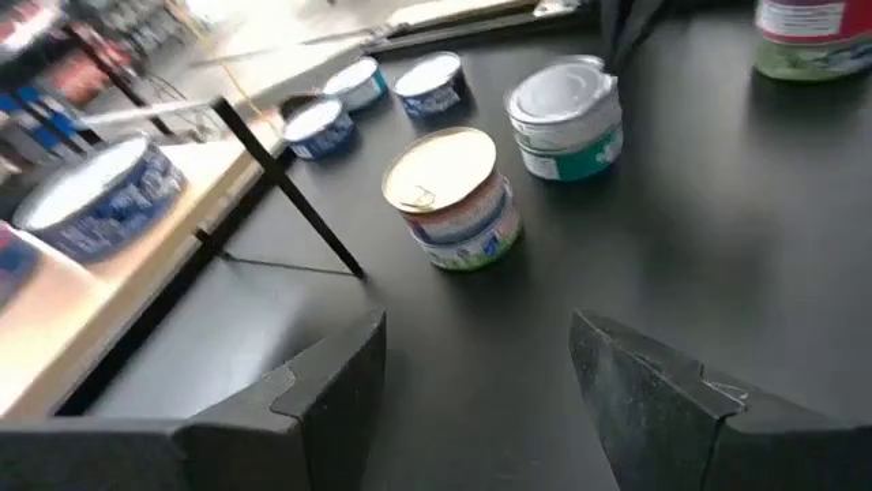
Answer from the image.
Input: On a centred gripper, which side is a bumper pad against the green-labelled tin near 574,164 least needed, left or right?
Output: left
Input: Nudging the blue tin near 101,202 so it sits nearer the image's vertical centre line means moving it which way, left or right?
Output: right
